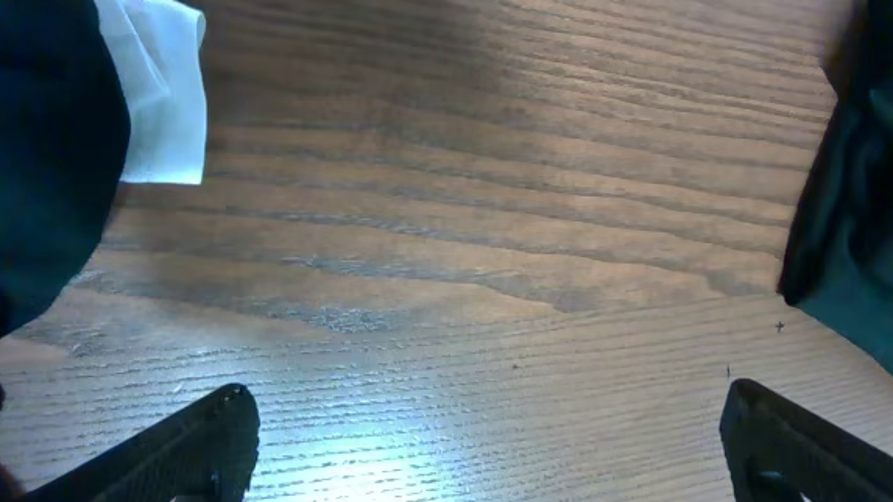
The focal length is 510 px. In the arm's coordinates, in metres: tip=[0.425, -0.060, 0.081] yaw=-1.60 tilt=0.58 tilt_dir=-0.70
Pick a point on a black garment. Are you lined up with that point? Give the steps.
Black garment: pixel (50, 103)
Where the gripper would land: (379, 320)
Gap right in the picture ≈ -0.081 m
Gap up in the picture ≈ 0.061 m
Picture right, in the arm's axes = (cos(yaw), sin(yaw)) = (cos(-1.60), sin(-1.60)) = (-0.029, -1.000)
Picture up, in the arm's axes = (-sin(yaw), cos(yaw)) = (1.000, -0.029)
Move = gap right × picture right + gap up × picture up = -0.081 × (-0.029, -1.000) + 0.061 × (1.000, -0.029) = (0.063, 0.079) m
Target = tip + move = (0.425, -0.060) + (0.063, 0.079) = (0.488, 0.019) m
Length of the move = √(0.063² + 0.079²) = 0.101 m
Lined up (within 0.02 m)? 0.101 ≥ 0.02, so no
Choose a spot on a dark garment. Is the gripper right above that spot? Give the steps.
Dark garment: pixel (878, 261)
Where the gripper would land: (379, 320)
Gap right in the picture ≈ 0.231 m
Gap up in the picture ≈ 0.018 m
Picture right, in the arm's axes = (cos(yaw), sin(yaw)) = (cos(-1.60), sin(-1.60)) = (-0.029, -1.000)
Picture up, in the arm's axes = (-sin(yaw), cos(yaw)) = (1.000, -0.029)
Move = gap right × picture right + gap up × picture up = 0.231 × (-0.029, -1.000) + 0.018 × (1.000, -0.029) = (0.011, -0.232) m
Target = tip + move = (0.425, -0.060) + (0.011, -0.232) = (0.436, -0.292) m
Length of the move = √(0.011² + (-0.232)²) = 0.232 m
Lined up (within 0.02 m)? 0.232 ≥ 0.02, so no
